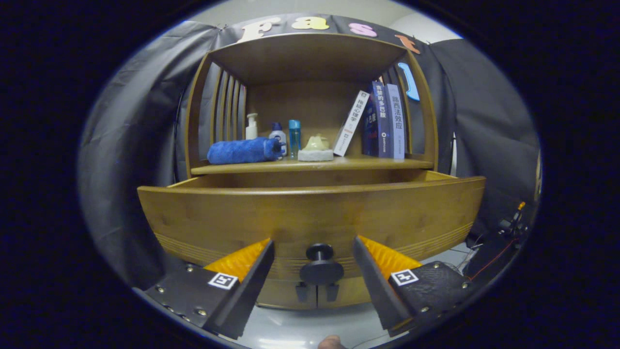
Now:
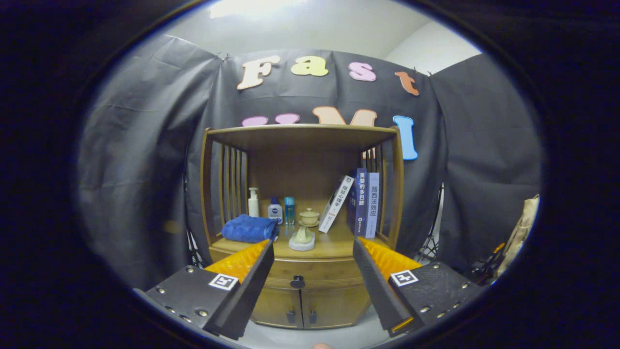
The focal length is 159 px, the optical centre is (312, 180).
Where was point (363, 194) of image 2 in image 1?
[383, 106]
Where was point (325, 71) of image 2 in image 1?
[326, 26]
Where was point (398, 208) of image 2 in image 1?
[429, 110]
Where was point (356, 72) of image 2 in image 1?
[357, 29]
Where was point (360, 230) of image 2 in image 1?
[386, 148]
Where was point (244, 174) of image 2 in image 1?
[242, 106]
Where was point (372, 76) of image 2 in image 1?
[373, 34]
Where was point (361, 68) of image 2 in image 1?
[361, 27]
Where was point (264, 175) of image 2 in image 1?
[265, 108]
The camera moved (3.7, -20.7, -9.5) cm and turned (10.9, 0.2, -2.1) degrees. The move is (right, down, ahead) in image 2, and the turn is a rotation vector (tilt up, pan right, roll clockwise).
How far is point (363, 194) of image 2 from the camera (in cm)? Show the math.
In image 1: (383, 106)
Lens distortion: too large to triangulate
Depth by eye: about 50.7 cm
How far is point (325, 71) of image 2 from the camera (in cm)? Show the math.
In image 1: (326, 26)
Lens distortion: too large to triangulate
Depth by eye: about 75.3 cm
